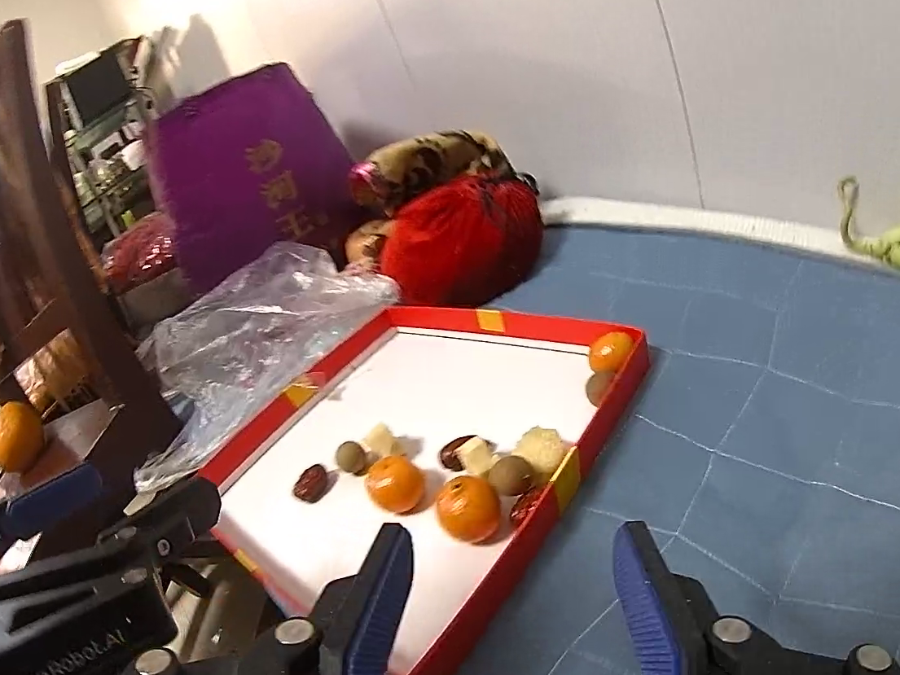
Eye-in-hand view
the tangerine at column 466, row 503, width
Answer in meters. Roughly 0.033 meters.
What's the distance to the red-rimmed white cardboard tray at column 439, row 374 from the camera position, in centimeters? 40.1 centimeters from the camera.
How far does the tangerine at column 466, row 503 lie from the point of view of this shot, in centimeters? Approximately 24.9 centimeters.
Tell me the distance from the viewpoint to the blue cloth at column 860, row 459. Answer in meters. Depth: 0.231 meters.
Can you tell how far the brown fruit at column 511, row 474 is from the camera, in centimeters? Somewhere near 25.8 centimeters.
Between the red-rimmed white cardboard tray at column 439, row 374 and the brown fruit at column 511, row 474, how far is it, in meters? Best guess: 0.166 meters.
